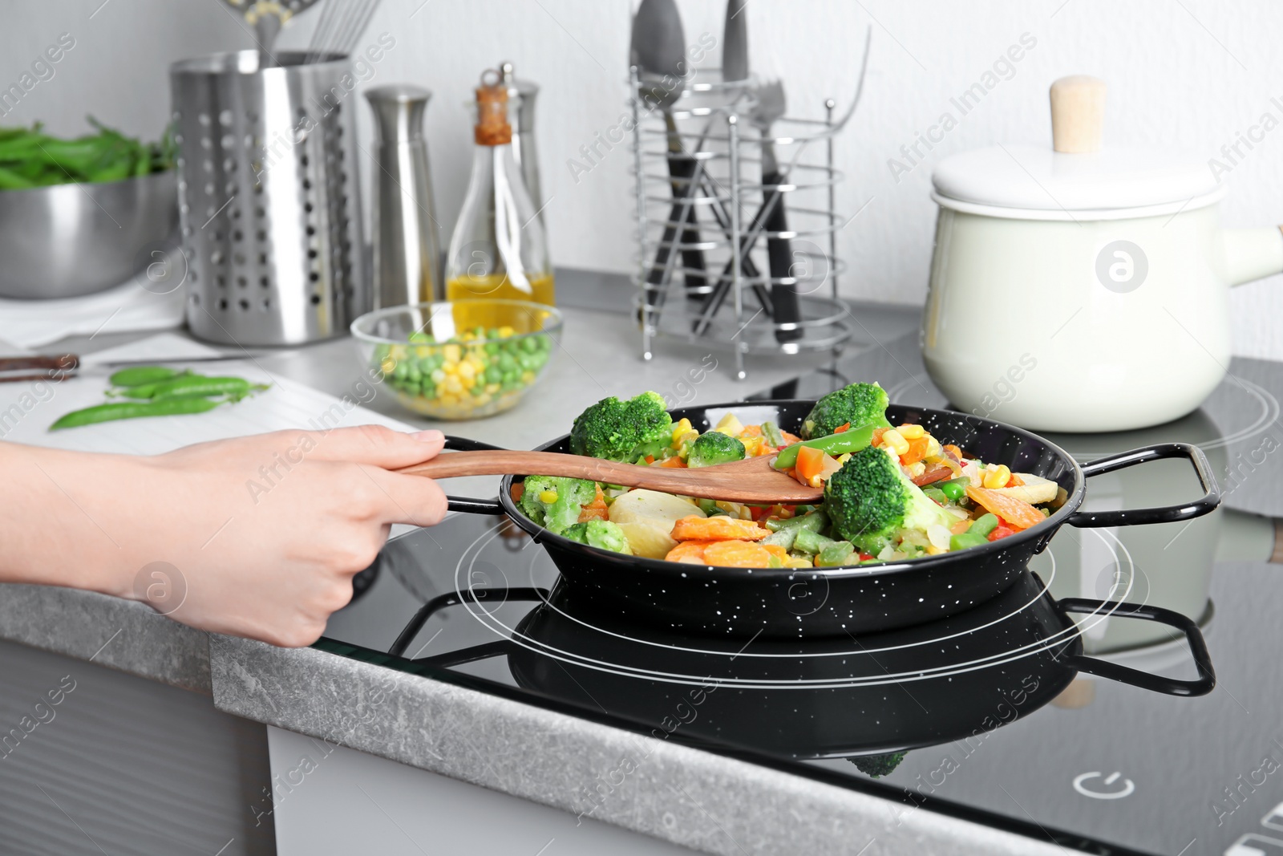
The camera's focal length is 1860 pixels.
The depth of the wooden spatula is 78.3cm.
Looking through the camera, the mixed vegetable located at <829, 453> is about 81.7cm away.
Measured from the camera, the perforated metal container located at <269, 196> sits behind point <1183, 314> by 29.4cm.
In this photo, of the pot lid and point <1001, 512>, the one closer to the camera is point <1001, 512>.
